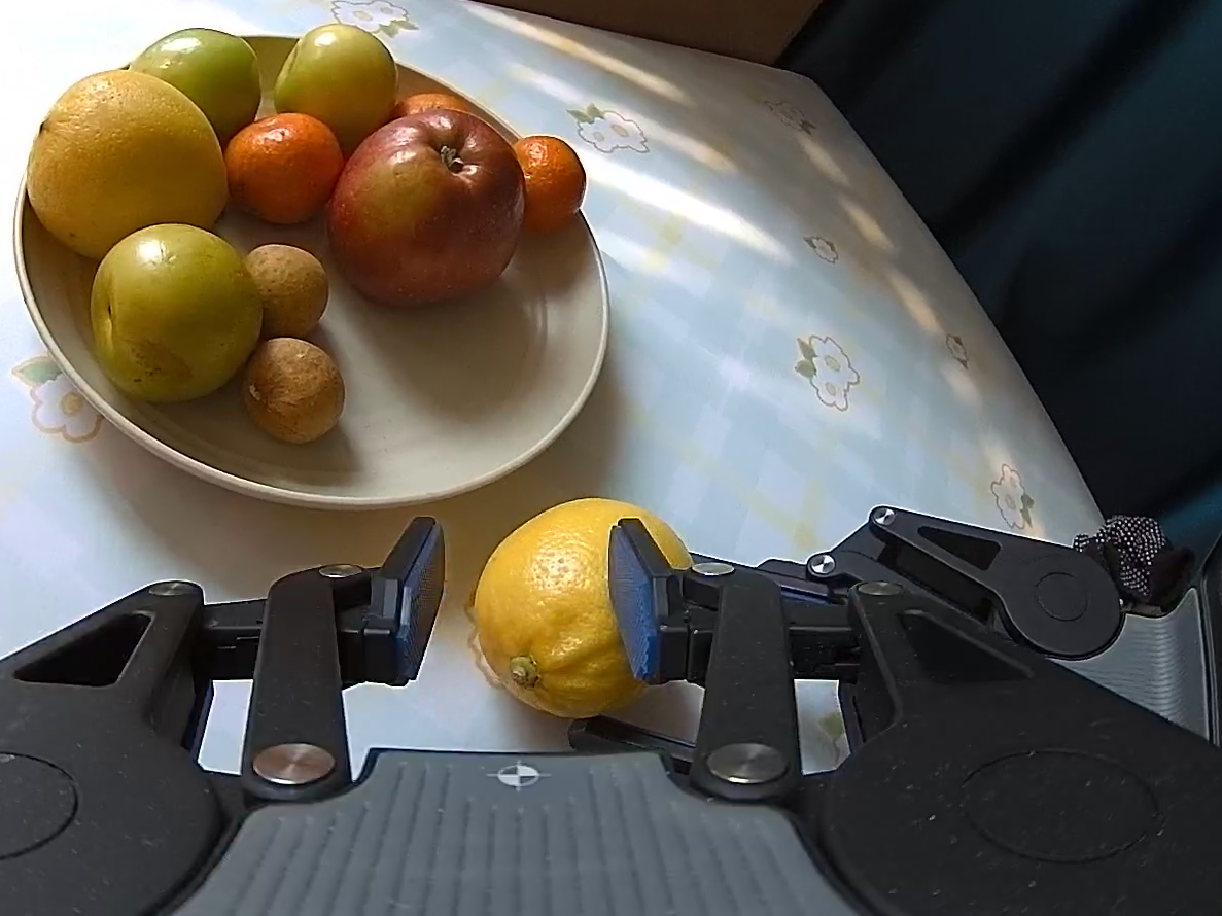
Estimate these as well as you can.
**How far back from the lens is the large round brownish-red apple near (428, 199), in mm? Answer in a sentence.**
The camera is separated from the large round brownish-red apple near (428, 199) by 213 millimetres.

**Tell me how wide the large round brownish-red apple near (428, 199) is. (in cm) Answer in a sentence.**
The large round brownish-red apple near (428, 199) is roughly 6.0 centimetres across.

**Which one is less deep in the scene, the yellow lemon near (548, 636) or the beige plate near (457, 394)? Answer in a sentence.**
Between the yellow lemon near (548, 636) and the beige plate near (457, 394), the one that comes first in depth is the yellow lemon.

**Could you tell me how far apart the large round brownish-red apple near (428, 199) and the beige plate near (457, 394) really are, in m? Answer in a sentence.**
The real-world distance between the large round brownish-red apple near (428, 199) and the beige plate near (457, 394) is approximately 0.064 metres.

